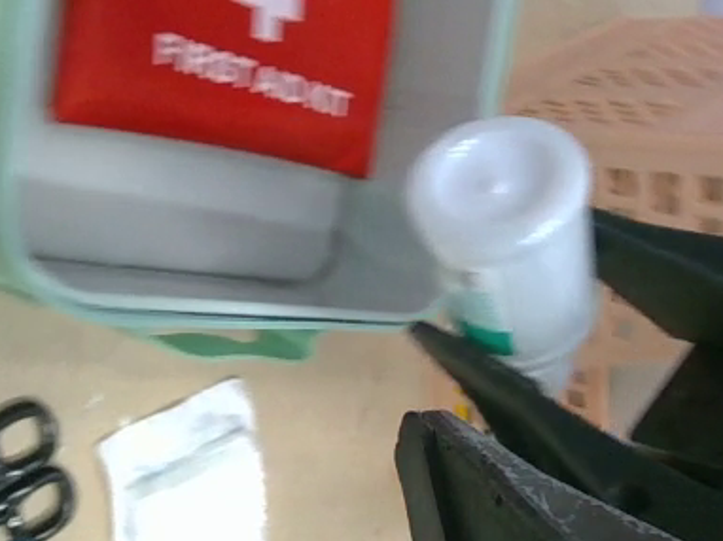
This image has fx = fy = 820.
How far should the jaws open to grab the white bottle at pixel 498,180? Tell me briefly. Just about 1.7 in.
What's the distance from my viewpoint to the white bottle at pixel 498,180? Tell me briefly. Approximately 8.2 in.
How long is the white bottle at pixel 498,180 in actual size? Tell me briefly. Probably 2.8 in.
